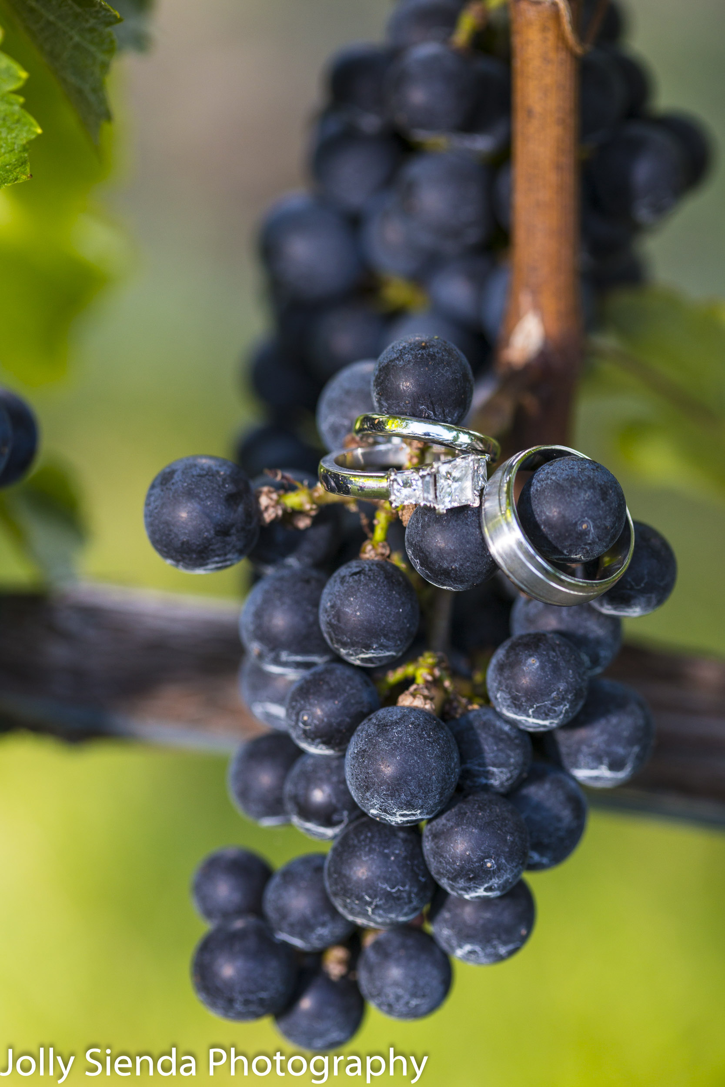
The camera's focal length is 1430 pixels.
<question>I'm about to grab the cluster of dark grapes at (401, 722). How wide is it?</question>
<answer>5.6 cm</answer>
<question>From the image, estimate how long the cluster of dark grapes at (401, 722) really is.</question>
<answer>9.8 cm</answer>
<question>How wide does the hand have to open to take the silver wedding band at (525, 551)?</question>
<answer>2.0 cm</answer>
